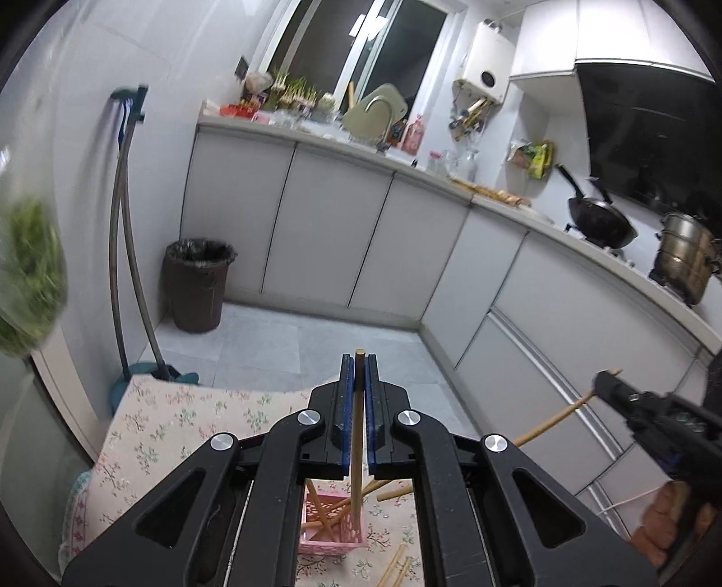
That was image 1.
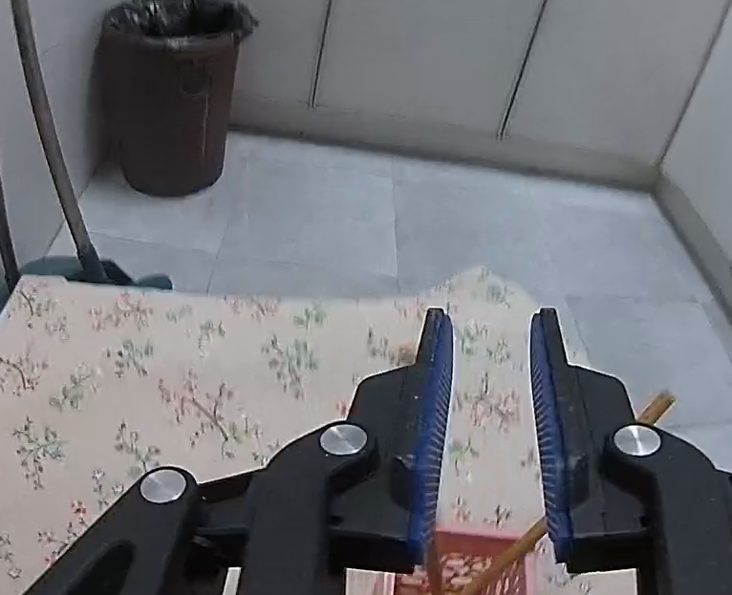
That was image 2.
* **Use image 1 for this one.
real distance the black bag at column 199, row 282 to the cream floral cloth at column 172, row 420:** 0.58 m.
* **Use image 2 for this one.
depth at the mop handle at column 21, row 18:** 0.47 m.
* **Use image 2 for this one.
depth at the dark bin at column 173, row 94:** 0.87 m.
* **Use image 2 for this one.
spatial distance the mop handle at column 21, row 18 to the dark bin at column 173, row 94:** 0.41 m.
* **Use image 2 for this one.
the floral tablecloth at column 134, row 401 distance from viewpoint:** 0.42 m.
